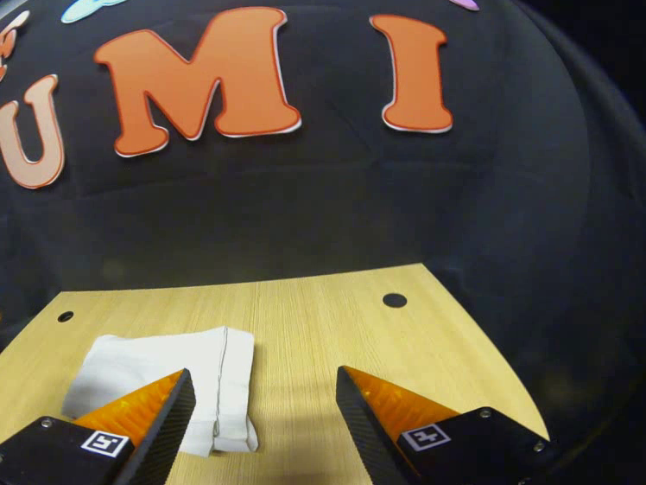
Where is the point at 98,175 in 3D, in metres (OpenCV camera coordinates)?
(-0.456, -0.173, 0.421)

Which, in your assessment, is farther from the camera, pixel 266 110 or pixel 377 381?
pixel 266 110

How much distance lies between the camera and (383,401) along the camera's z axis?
106 mm

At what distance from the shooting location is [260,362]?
0.414 m

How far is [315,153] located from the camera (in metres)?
0.492

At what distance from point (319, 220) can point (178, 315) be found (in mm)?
389

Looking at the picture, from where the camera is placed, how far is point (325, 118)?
455 mm

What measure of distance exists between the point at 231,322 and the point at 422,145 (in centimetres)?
56.1

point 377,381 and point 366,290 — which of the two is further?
point 366,290

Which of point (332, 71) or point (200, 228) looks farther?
point (200, 228)

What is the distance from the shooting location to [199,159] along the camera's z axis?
18.03 inches

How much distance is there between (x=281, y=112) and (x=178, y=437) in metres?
0.507

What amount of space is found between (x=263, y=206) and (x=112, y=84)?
426mm

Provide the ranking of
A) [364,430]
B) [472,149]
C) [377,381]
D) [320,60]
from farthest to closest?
[472,149] → [320,60] → [377,381] → [364,430]

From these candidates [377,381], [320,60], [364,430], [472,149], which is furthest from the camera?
[472,149]

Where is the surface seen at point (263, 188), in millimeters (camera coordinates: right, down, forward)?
(-110, -120, 514)

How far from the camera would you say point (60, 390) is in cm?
26.6

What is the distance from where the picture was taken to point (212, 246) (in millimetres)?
569

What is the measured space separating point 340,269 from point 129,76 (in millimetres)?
658

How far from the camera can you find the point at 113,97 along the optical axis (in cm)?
34.2

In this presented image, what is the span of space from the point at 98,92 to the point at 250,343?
603 mm

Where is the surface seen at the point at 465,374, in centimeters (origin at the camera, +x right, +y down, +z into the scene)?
(25.1, 23.4, 36.7)

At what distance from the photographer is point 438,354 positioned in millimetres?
415
